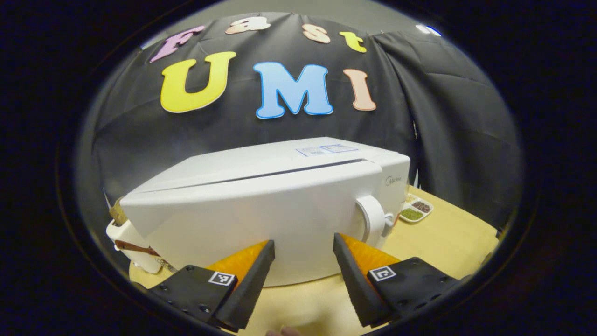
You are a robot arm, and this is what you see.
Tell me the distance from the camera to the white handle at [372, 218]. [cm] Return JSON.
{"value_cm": 13.4}
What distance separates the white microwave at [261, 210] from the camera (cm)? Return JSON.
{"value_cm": 12.9}
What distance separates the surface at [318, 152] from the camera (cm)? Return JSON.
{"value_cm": 22.7}
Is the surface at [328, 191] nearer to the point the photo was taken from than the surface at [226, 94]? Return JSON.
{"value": true}
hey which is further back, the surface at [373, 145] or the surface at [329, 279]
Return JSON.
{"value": "surface at [373, 145]"}
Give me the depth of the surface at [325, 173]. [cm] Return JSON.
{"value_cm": 14.3}
